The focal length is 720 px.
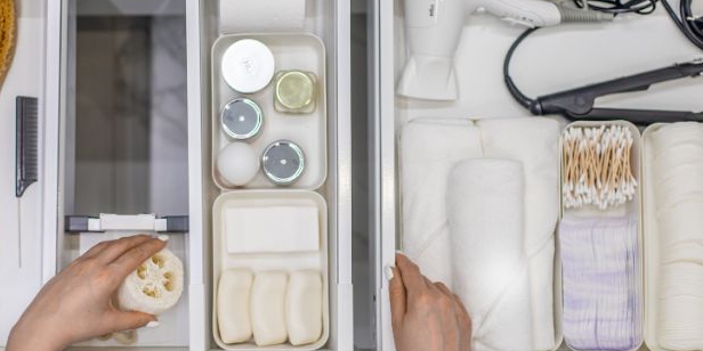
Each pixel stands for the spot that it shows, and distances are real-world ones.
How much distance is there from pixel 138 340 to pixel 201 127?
0.33 meters

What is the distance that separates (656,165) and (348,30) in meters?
0.46

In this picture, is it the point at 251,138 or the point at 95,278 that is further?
the point at 251,138

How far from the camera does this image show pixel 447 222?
976mm

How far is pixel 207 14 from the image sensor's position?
1.06 m

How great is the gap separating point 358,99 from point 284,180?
18 centimetres

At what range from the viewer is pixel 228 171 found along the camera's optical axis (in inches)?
39.0

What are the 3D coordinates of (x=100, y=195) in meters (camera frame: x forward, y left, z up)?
(1.09, 0.38, -0.03)

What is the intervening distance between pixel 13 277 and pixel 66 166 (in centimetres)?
19

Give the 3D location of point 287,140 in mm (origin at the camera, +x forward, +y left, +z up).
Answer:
(1036, 93, 50)

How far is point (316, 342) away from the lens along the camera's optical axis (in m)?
0.98

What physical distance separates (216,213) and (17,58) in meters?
0.38

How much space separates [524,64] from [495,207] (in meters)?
0.27

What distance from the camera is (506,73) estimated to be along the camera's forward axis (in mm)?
1061

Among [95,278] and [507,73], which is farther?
[507,73]

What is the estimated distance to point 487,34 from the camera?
108 centimetres

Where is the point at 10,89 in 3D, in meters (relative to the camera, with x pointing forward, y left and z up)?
(1.06, 0.50, 0.13)

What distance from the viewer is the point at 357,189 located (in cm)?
110

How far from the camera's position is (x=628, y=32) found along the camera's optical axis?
1.08 m

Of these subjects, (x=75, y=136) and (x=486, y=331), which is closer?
(x=486, y=331)

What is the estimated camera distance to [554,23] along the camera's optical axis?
3.44 ft
